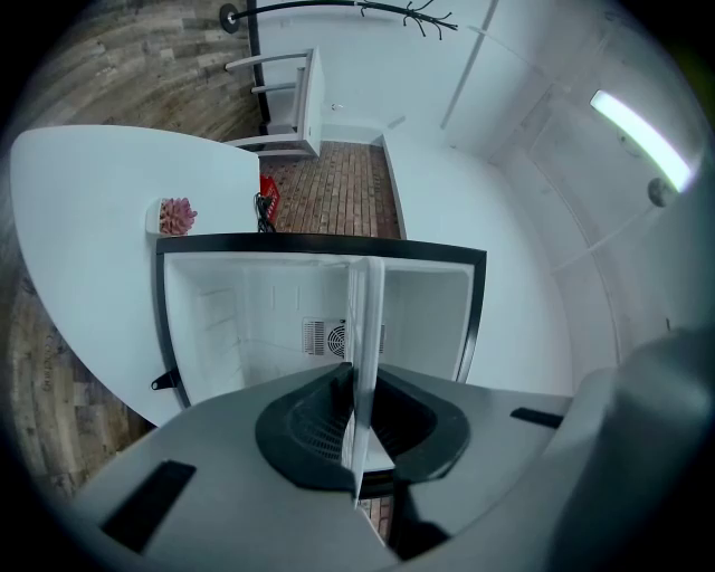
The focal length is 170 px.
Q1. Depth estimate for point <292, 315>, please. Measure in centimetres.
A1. 37.8

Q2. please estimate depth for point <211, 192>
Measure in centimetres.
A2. 26.4

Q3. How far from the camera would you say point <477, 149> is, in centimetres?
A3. 166.0

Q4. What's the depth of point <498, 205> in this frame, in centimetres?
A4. 132.8

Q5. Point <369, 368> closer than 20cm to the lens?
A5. Yes

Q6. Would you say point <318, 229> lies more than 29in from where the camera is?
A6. Yes

